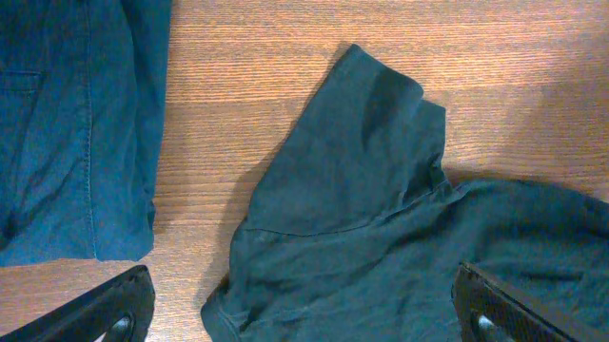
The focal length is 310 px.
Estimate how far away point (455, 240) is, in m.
0.276
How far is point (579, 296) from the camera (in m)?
0.290
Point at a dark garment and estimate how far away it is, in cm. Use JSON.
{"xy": [360, 229], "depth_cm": 26.9}
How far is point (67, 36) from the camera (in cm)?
20.2
